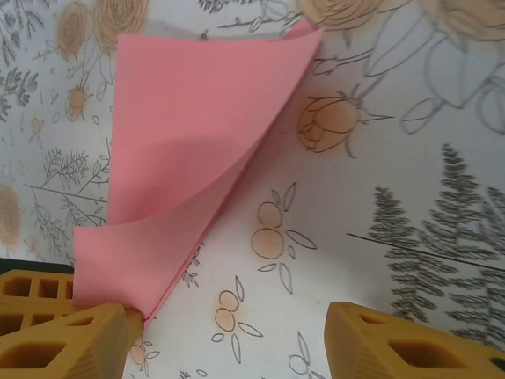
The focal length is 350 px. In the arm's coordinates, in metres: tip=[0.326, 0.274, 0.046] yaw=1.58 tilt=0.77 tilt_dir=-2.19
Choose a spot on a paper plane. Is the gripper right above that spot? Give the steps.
Paper plane: pixel (179, 178)
Going straight down, the gripper lands at: (282, 291)
Error right in the picture ≈ -0.045 m
Error up in the picture ≈ 0.039 m
Picture right, in the arm's axes = (cos(yaw), sin(yaw)) = (cos(1.58), sin(1.58)) = (-0.009, 1.000)
Picture up, in the arm's axes = (-sin(yaw), cos(yaw)) = (-1.000, -0.009)
Move = error right × picture right + error up × picture up = -0.045 × (-0.009, 1.000) + 0.039 × (-1.000, -0.009) = (-0.039, -0.045) m
New position = tip + move = (0.326, 0.274) + (-0.039, -0.045) = (0.287, 0.229) m
Distance to move = √((-0.039)² + (-0.045)²) = 0.060 m
Lined up (within 0.02 m)? 0.060 ≥ 0.02, so no
